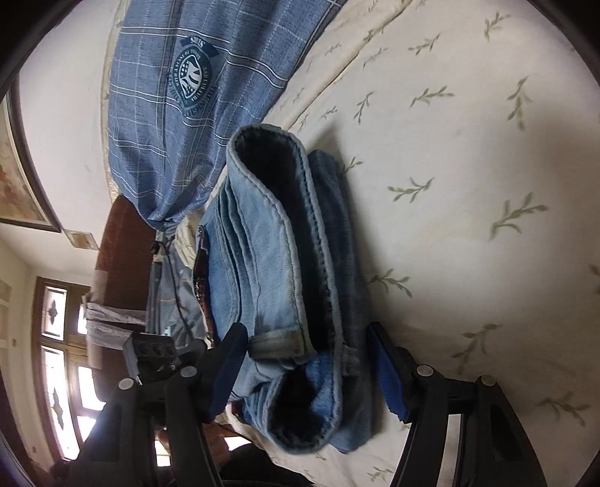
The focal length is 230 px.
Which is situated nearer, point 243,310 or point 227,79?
point 243,310

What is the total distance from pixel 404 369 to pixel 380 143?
0.389 feet

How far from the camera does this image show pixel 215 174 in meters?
0.456

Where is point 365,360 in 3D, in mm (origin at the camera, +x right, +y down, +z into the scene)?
(30, 47, 102)

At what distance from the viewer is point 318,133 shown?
178mm

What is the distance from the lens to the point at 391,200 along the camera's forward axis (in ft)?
0.360

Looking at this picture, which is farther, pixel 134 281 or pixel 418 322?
pixel 134 281

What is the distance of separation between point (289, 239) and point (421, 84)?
118mm

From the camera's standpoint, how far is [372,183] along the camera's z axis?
0.121 meters

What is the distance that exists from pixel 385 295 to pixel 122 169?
72.5 centimetres

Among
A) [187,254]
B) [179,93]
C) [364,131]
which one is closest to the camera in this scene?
[364,131]

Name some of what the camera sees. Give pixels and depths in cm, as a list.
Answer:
- jeans (276, 269): 11.6 cm

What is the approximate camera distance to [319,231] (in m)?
0.114

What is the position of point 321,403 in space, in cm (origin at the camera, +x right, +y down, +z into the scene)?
(0.8, 6.5, 9.3)

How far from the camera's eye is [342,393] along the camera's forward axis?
0.093 metres

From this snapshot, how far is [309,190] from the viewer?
0.401 ft

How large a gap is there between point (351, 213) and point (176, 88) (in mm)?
448

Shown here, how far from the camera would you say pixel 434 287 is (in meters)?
0.087
